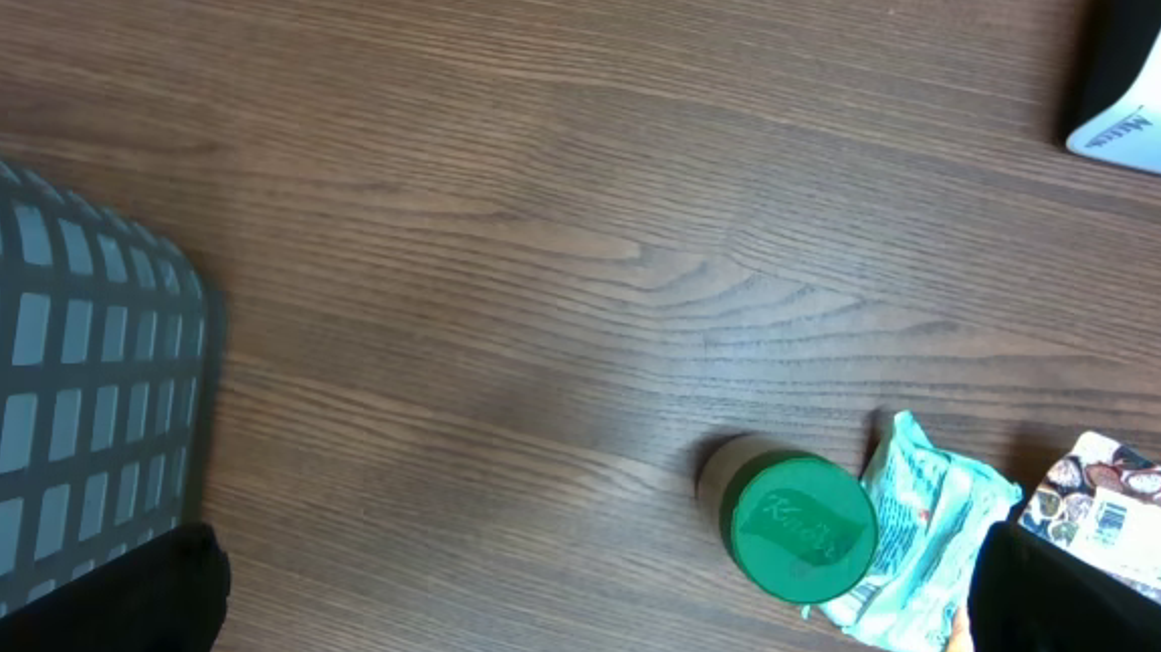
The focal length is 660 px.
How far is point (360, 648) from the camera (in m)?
0.378
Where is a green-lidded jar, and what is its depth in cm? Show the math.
Position in the image: (788, 509)
Opposite edges: (739, 564), (837, 466)
Size in the image = √((837 - 739)² + (564 - 466)²) = 139 px
Physical size ≈ 6.3 cm
Distance = focal length × physical size / size in the image = 660 × 6.3 / 139 = 29.9 cm
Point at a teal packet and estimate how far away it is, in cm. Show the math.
Position in the image: (941, 495)
Opposite edges: (861, 641), (958, 455)
Size in the image = √((958 - 861)² + (641 - 455)²) = 210 px
Physical size ≈ 11.3 cm
Distance = focal length × physical size / size in the image = 660 × 11.3 / 210 = 35.5 cm
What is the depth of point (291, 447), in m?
0.385
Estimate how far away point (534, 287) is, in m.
0.384
